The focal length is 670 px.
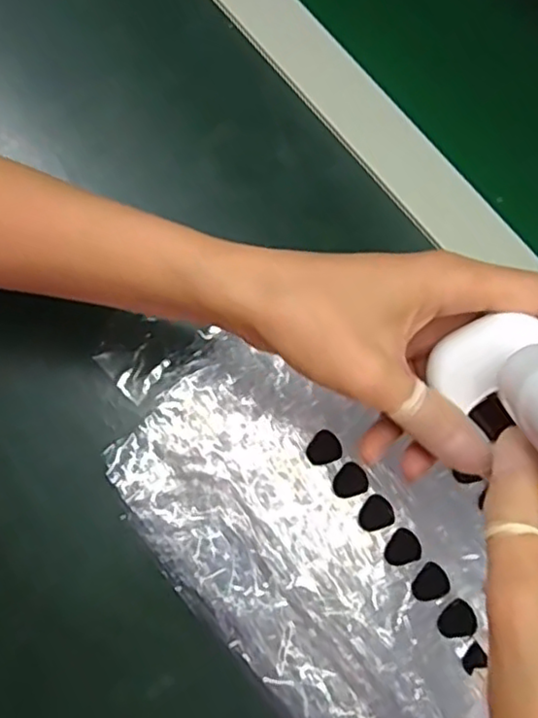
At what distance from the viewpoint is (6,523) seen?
1.065 feet

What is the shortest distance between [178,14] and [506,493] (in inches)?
12.84

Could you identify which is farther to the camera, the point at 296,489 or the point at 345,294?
the point at 296,489

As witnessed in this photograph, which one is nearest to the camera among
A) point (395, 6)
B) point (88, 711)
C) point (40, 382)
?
point (88, 711)

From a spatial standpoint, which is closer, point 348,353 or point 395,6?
point 348,353

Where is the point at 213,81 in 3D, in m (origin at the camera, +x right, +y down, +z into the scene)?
(-0.033, -0.163, 0.382)

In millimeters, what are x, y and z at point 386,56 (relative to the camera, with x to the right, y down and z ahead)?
(148, -382, 816)

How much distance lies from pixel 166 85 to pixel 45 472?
227 millimetres

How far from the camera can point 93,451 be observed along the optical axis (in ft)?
1.102

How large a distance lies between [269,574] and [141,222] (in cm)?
17.9

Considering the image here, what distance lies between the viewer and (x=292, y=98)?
14.72 inches

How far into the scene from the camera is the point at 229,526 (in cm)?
32.9

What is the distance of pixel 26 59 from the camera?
38.4 cm

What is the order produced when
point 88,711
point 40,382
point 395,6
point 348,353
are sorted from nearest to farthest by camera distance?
point 348,353
point 88,711
point 40,382
point 395,6

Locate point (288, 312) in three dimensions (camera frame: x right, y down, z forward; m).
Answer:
(0.007, -0.016, 0.221)

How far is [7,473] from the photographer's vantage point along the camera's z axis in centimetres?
32.8

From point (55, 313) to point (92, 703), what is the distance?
0.187 m

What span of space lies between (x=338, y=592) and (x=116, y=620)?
0.346 feet

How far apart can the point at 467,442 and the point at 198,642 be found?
0.568 ft

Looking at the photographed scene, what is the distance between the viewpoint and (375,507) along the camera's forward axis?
327 mm

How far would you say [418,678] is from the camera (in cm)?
30.9

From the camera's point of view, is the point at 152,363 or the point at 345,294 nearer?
the point at 345,294

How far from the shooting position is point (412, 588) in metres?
0.320
